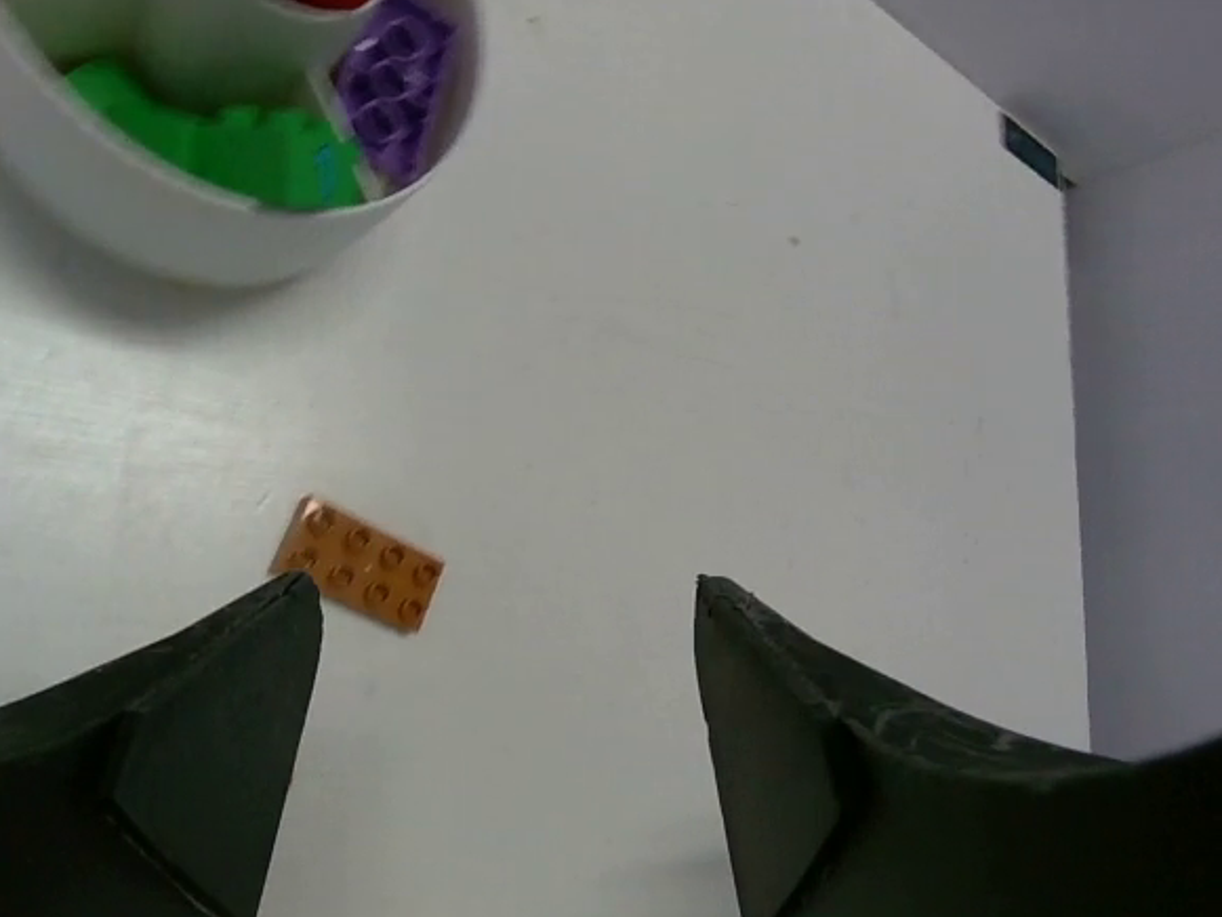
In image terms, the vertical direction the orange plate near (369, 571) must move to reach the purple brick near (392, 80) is up.
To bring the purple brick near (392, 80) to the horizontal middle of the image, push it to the right.
